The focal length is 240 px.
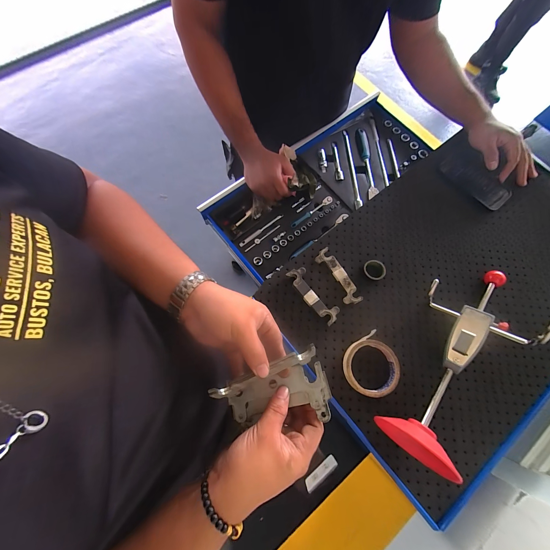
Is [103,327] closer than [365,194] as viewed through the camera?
Yes

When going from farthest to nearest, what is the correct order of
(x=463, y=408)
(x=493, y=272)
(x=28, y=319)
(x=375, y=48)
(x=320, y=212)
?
(x=375, y=48) → (x=320, y=212) → (x=493, y=272) → (x=463, y=408) → (x=28, y=319)

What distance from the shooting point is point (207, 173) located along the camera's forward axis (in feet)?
5.932

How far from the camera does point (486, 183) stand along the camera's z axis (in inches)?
20.69

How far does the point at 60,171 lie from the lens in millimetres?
288

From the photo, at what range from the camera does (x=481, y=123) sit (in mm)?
518

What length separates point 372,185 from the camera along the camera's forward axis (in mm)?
630

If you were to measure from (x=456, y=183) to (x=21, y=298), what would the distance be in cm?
70.5

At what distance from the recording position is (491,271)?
1.538ft

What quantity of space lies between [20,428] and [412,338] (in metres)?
0.506

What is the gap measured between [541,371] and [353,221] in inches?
16.84

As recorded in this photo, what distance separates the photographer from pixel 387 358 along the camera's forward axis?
1.390ft

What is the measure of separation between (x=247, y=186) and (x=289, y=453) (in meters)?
0.528

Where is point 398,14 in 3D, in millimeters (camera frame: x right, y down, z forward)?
(244, -515, 483)

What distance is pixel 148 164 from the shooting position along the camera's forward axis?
1.799 m

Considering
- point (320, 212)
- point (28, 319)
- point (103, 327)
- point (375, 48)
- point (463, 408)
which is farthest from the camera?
point (375, 48)

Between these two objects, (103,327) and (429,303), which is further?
(429,303)

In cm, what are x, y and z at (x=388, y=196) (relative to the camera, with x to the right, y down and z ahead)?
(24.6, -17.0, 53.0)

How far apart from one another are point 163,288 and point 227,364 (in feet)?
0.395

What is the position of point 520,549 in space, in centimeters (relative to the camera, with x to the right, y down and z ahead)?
(33.2, 37.1, 33.0)

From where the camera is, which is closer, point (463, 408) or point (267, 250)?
point (463, 408)

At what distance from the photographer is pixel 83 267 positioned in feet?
0.770
